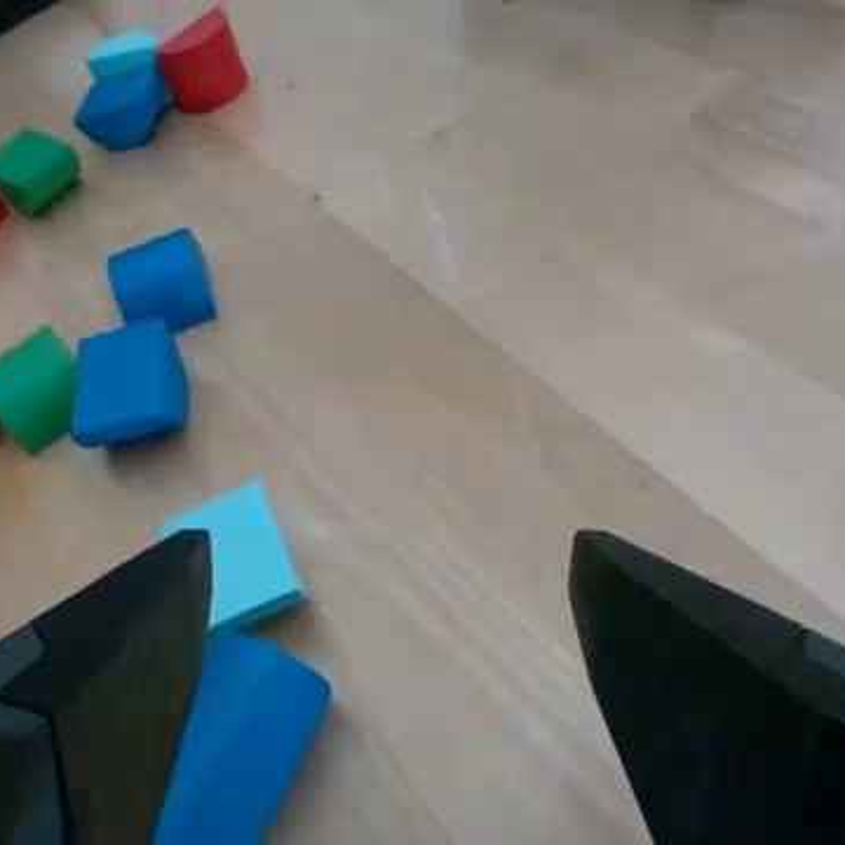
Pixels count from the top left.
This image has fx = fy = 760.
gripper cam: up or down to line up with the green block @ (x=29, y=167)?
up
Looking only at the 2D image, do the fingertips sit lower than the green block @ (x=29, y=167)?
yes
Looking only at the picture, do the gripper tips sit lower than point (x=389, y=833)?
no
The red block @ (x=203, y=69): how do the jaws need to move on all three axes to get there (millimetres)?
63 mm to the left, 85 mm up, 269 mm forward
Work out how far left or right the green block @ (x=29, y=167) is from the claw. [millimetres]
134 mm to the left
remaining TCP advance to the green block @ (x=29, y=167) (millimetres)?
240 mm
